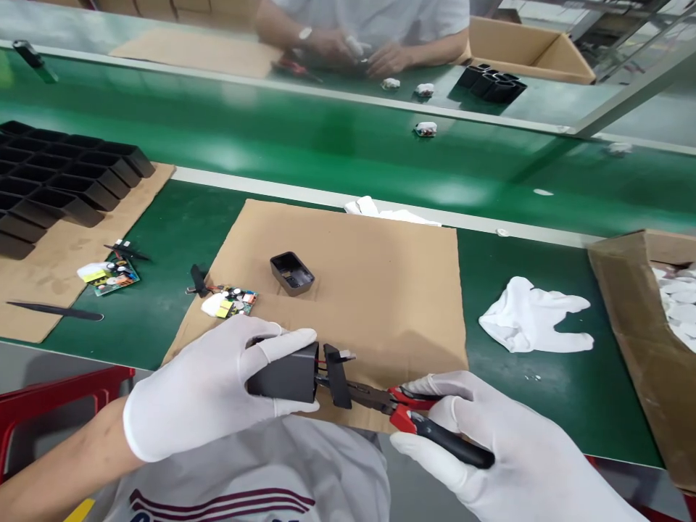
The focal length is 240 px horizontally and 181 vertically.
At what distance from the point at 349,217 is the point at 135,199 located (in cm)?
33.8

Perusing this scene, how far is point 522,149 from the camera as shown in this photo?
656 mm

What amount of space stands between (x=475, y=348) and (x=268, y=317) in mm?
259

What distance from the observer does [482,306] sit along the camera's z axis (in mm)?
371

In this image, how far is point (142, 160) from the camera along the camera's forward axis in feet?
1.028

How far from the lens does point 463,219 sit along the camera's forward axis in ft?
1.464

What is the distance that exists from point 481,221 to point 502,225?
3.7 cm

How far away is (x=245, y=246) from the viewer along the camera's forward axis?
0.319m

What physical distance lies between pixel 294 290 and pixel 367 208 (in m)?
0.218

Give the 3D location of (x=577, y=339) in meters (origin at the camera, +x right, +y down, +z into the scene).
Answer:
(0.279, 0.130, 0.375)

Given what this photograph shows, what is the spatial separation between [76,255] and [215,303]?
223 millimetres

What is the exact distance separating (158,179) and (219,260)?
0.735ft

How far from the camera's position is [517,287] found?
0.398 metres

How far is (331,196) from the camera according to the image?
399 mm

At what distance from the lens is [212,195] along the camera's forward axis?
355mm

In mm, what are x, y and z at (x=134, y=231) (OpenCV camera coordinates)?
(-307, -58, 290)

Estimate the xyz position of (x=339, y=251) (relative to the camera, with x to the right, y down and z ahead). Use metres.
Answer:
(-0.016, -0.019, 0.350)

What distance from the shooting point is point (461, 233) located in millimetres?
427
